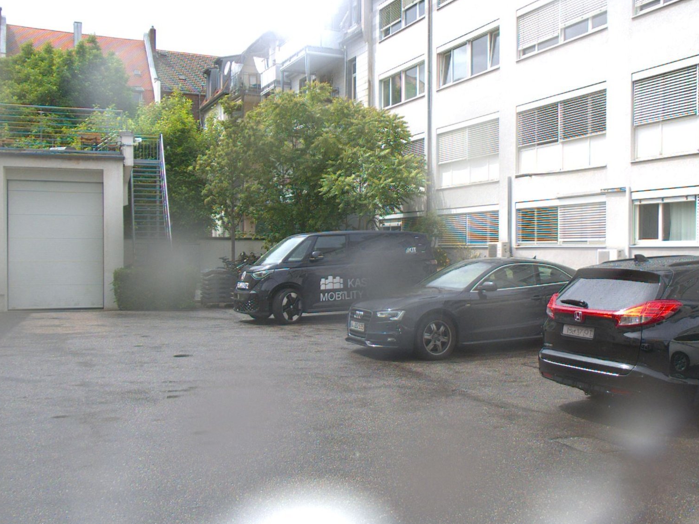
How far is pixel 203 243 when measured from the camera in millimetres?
32552

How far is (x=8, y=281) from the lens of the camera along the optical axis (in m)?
20.4

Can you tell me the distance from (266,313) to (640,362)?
10.2m

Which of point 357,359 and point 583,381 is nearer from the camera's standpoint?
point 583,381

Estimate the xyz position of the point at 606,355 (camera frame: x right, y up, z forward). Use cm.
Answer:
(232, -80, 673)

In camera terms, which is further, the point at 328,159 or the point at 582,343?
the point at 328,159

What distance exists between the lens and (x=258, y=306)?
1566cm

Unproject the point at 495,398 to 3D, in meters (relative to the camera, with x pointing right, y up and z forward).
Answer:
(1.55, -1.38, 7.96)

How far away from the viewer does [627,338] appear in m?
6.50

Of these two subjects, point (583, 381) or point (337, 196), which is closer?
point (583, 381)

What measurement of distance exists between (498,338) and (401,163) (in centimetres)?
1772

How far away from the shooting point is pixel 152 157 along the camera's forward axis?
3186 cm

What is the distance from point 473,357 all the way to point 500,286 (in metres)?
1.11

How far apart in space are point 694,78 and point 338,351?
1256 centimetres

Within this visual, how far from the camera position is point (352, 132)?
94.6 feet

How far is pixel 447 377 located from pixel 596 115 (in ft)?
48.7

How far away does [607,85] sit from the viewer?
69.6ft

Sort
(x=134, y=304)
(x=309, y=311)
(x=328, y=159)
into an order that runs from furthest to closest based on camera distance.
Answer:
(x=328, y=159) > (x=134, y=304) > (x=309, y=311)

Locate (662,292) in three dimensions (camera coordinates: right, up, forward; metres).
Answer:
(2.72, -0.25, 6.47)

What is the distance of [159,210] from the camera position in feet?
87.5

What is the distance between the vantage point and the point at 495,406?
7.46 metres

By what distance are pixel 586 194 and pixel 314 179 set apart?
10.4 m

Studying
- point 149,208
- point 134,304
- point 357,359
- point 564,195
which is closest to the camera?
point 357,359
